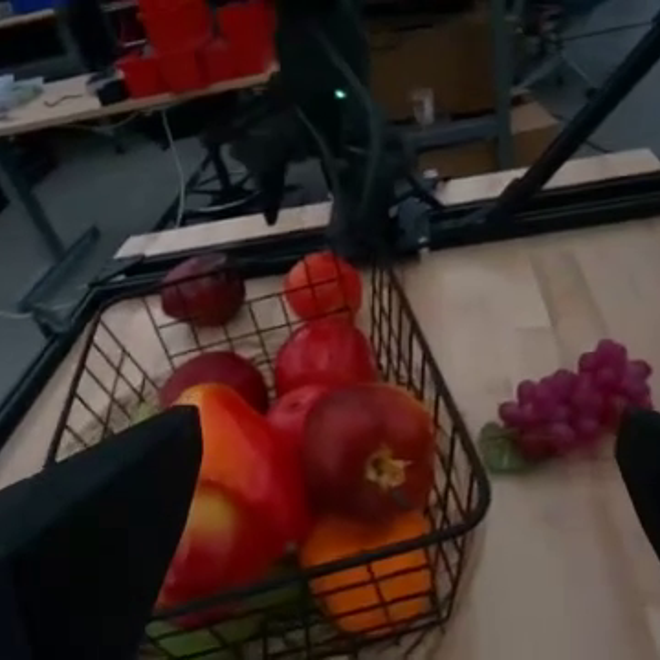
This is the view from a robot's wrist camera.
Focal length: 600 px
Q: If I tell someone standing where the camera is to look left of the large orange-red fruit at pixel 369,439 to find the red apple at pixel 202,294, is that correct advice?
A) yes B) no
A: A
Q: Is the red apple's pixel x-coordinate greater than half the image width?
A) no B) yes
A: A
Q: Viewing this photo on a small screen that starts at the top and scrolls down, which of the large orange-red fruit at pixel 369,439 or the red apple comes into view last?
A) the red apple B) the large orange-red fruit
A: B
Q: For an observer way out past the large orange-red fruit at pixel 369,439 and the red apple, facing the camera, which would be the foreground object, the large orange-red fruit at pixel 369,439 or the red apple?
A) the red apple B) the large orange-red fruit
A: A
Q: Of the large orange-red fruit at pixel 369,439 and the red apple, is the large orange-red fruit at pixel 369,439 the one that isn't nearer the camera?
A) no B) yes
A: A
